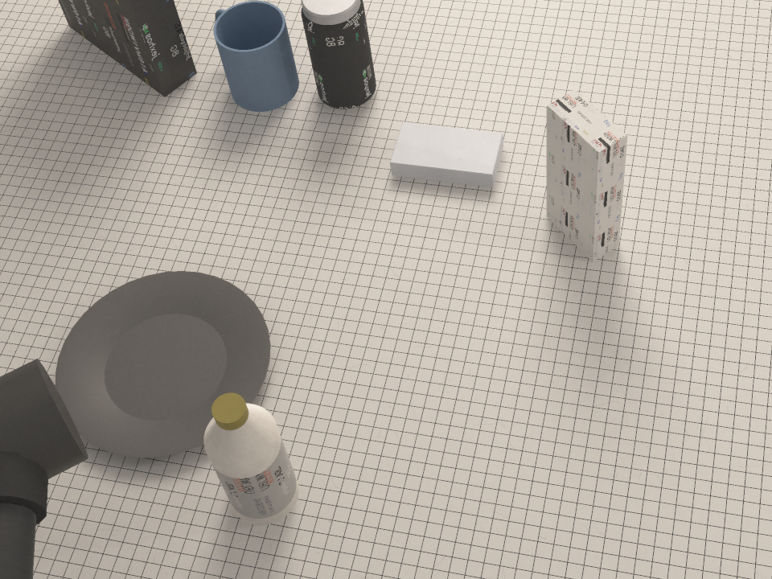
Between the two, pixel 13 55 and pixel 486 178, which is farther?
pixel 13 55

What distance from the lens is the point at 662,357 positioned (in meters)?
1.247

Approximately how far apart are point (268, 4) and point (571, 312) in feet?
1.697

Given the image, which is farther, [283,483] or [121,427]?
[121,427]

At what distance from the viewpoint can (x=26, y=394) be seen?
3.360 ft

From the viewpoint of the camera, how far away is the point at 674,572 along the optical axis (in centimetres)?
111.9

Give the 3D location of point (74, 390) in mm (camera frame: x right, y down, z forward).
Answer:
(-322, 104, 1283)

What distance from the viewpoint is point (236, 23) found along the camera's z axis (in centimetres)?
148.2

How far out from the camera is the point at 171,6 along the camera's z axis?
145.3 centimetres

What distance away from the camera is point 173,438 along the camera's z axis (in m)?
1.238

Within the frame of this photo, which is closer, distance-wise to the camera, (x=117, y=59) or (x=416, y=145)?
(x=416, y=145)

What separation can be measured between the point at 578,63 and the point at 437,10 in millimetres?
200

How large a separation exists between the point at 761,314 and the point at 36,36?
97.8 centimetres

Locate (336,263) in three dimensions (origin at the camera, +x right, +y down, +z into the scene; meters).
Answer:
(-0.054, -0.029, 1.357)

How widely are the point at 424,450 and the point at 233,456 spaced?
0.214 meters

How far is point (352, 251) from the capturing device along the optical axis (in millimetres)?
1364

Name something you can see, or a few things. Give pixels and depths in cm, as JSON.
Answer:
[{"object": "plate", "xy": [161, 362], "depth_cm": 130.2}, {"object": "bottle", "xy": [250, 460], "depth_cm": 109.0}]

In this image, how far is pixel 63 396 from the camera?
127.8 cm
